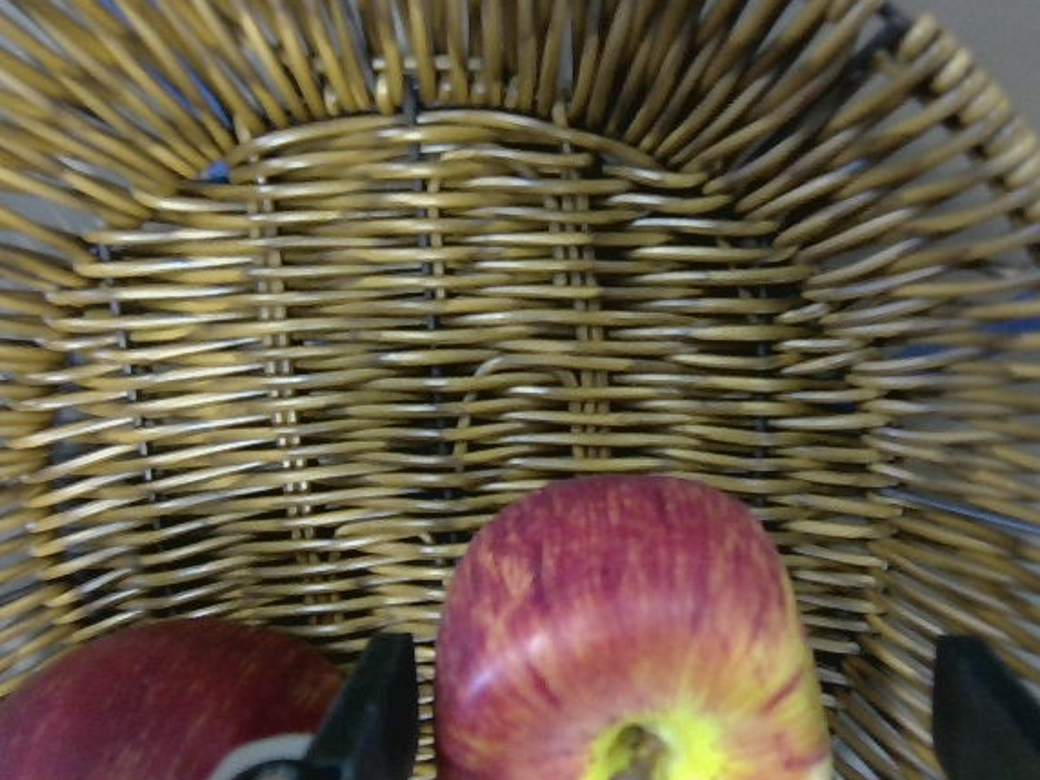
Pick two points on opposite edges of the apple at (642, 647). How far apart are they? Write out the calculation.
Real size ≈ 6.1 cm
Endpoints: (437, 647), (808, 647)
Size in pixels = 808 − 437 = 371 px
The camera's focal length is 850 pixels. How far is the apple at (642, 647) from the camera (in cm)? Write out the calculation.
Distance from the camera = focal length × real size / size in pixels = 850 × 6.1 / 371 = 14.0 cm
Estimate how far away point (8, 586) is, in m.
0.196
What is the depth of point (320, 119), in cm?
18.2
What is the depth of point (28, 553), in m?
0.197
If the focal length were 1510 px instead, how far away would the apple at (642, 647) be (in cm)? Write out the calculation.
Distance from the camera = focal length × real size / size in pixels = 1510 × 6.1 / 371 = 24.8 cm
